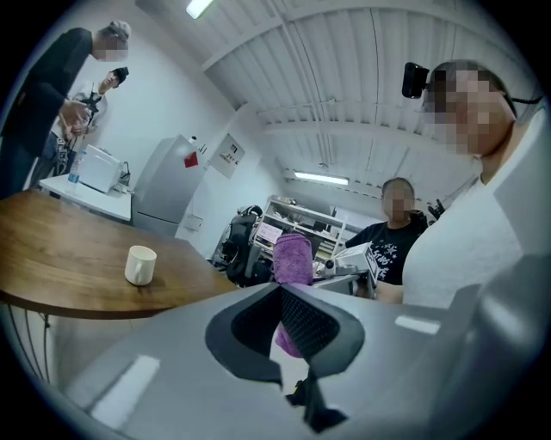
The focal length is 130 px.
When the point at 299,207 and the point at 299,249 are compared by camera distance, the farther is the point at 299,207.
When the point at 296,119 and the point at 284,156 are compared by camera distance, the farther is the point at 284,156.
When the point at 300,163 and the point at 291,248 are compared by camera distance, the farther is the point at 300,163.
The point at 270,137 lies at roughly 9 feet from the camera.
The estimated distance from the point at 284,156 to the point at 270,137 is 2 feet.
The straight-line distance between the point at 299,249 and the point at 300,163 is 12 feet.
